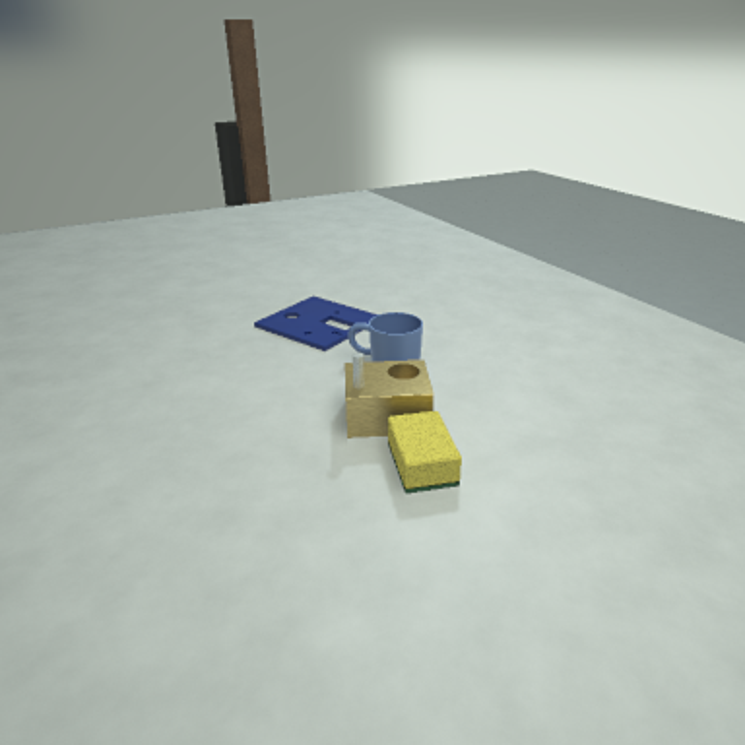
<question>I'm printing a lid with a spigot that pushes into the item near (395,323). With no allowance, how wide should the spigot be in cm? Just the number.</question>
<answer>7</answer>
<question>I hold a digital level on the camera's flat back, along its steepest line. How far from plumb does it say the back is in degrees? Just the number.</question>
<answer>29</answer>
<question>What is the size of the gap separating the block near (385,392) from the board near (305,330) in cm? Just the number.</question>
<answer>15</answer>
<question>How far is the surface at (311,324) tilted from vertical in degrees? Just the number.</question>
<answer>90</answer>
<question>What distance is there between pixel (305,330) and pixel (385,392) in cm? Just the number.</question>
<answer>30</answer>
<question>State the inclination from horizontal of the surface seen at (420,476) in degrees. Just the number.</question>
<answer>90</answer>
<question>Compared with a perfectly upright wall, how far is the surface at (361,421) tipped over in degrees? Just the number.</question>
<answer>0</answer>
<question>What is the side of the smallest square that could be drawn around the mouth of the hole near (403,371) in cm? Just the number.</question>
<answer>4</answer>
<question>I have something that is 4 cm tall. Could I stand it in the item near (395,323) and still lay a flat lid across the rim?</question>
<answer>Yes</answer>
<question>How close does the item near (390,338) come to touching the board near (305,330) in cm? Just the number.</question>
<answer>5</answer>
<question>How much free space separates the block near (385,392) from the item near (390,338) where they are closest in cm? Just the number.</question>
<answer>5</answer>
